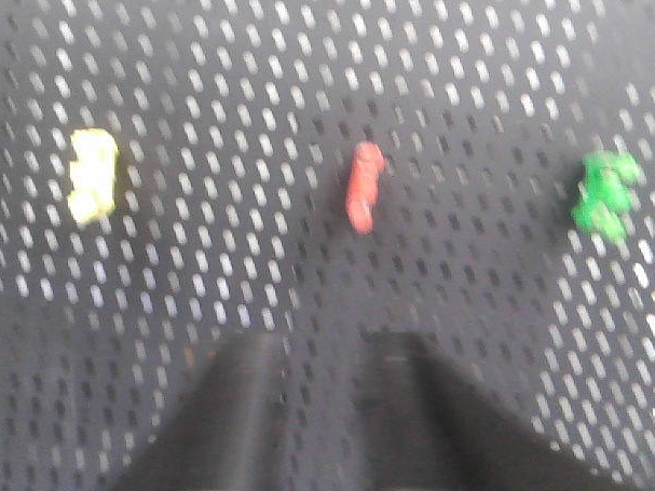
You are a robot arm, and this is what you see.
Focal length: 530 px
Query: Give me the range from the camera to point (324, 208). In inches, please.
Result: It's roughly 13.5 inches from the lens.
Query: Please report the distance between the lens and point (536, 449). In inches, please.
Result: Its depth is about 2.8 inches.
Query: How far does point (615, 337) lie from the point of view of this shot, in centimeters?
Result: I'd say 35.9 centimeters.
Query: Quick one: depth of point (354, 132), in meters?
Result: Its depth is about 0.335 meters.
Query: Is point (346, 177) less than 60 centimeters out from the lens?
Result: Yes.
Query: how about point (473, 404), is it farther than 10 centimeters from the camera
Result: No.
